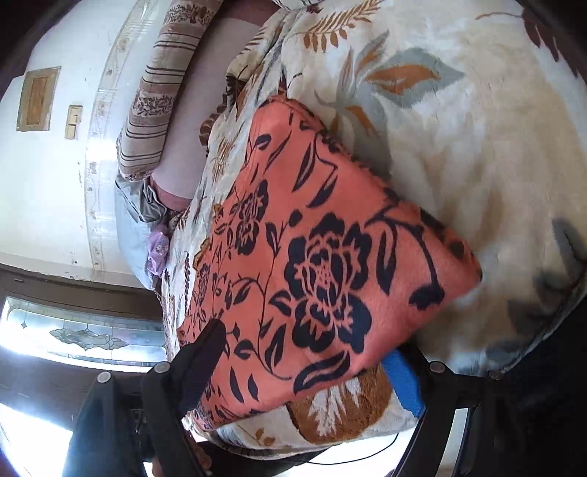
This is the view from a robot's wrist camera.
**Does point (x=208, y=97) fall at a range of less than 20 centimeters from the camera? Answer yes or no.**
no

